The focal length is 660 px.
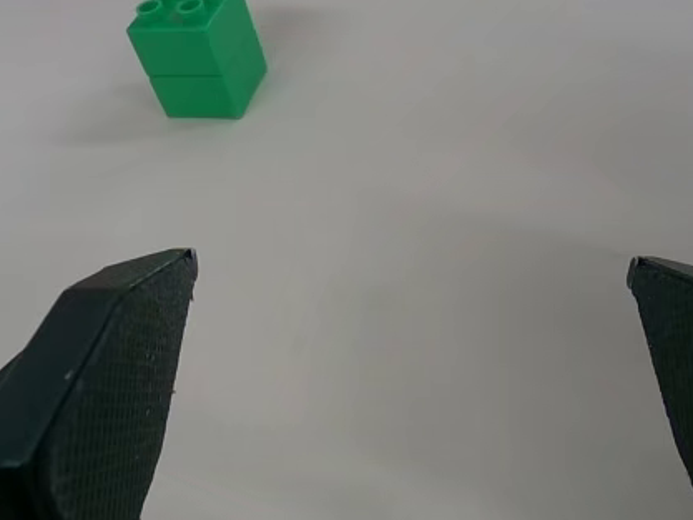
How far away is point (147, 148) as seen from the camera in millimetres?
229

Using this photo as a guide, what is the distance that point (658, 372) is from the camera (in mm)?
92

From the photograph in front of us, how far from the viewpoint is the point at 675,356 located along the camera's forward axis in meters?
0.087

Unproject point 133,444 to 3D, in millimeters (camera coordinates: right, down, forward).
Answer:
(-24, 21, 77)

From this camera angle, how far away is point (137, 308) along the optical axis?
79mm

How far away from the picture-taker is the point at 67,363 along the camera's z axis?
6.6 cm

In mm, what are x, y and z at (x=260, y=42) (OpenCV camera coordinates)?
(-34, -87, 259)

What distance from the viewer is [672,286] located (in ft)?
0.286

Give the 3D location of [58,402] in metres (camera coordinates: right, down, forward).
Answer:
(-0.027, 0.013, 0.062)

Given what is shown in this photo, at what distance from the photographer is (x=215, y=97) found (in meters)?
0.226

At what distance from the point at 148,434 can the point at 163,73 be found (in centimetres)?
17.4

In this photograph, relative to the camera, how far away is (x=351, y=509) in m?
0.124

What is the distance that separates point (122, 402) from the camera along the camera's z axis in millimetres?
73
